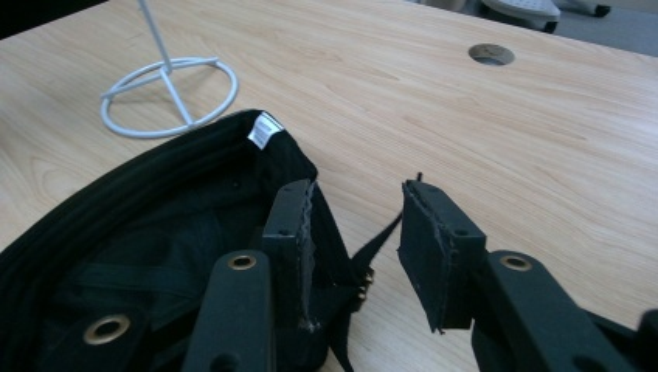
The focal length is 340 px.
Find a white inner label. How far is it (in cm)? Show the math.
Pixel: (266, 127)
Opposite edges: (253, 140), (274, 119)
Size in the image = √((274 - 253)² + (140 - 119)²) = 30 px
Real size ≈ 1.9 cm
Depth = focal length · real size / size in the image = 340 · 1.9 / 30 = 21.5 cm
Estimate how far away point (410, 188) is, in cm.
10.7
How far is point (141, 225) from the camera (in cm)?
22.8
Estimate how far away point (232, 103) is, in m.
0.335
